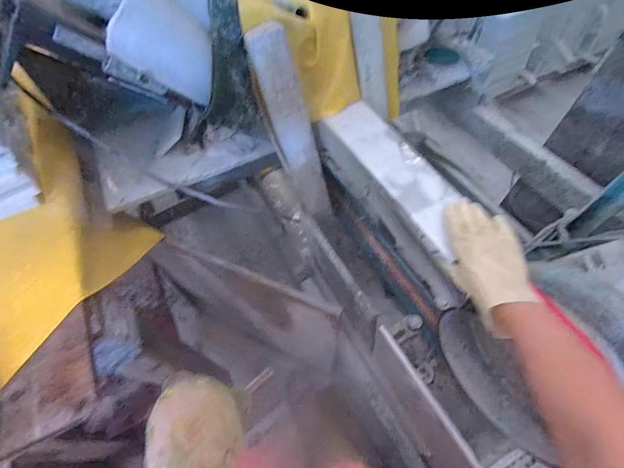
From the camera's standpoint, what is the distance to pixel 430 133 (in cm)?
157.0

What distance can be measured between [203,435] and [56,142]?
0.703 meters

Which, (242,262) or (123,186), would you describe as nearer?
(123,186)

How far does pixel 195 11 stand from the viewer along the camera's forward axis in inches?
19.77

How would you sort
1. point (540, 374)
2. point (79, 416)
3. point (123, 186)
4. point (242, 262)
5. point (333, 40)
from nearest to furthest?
point (540, 374) < point (79, 416) < point (333, 40) < point (123, 186) < point (242, 262)

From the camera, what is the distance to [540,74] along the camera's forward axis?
5.718ft

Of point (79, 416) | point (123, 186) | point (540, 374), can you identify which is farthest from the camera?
point (123, 186)

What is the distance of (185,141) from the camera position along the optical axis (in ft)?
2.357

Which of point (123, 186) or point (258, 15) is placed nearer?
point (258, 15)

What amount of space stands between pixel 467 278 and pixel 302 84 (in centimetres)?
48.6

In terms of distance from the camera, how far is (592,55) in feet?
5.690

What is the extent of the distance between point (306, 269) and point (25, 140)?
2.640 feet

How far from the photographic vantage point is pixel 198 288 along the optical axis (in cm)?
114.1

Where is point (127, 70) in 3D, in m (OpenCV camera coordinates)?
(-0.279, -0.248, 0.485)

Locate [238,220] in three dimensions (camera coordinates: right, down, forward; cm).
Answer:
(-33.8, -6.1, 147.2)

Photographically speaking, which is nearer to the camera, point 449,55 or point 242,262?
point 449,55

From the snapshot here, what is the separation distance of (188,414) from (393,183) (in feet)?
1.526

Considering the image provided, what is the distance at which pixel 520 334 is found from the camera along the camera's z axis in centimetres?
32.8

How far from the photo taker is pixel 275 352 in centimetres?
113.9

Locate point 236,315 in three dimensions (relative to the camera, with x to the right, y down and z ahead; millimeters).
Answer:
(-272, 296, 1156)

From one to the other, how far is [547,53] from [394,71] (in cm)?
148.9

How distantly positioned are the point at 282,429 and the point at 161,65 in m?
1.082

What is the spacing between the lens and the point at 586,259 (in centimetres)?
71.4
